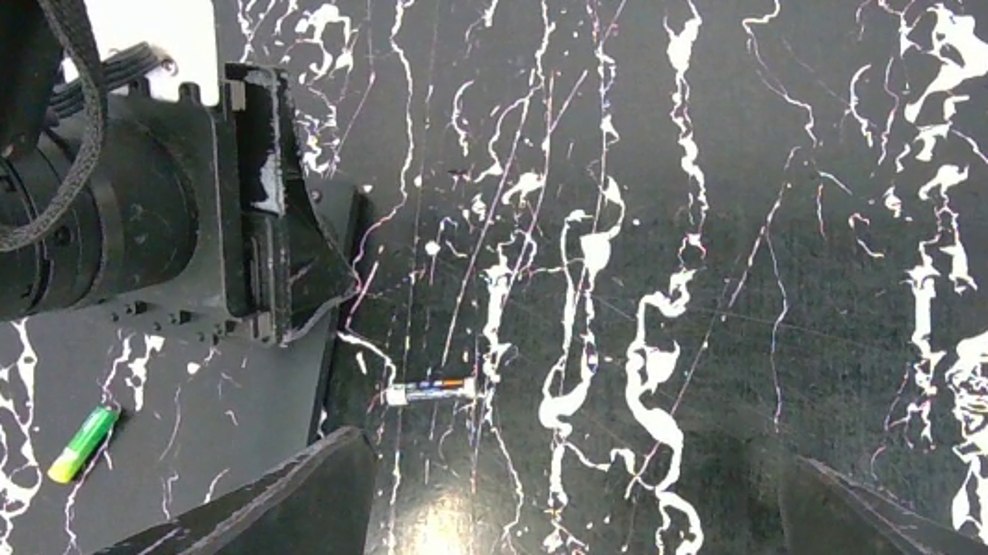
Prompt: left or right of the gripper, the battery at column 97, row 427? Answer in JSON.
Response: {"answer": "left"}

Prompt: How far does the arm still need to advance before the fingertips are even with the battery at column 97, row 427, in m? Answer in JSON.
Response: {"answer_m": 0.136}

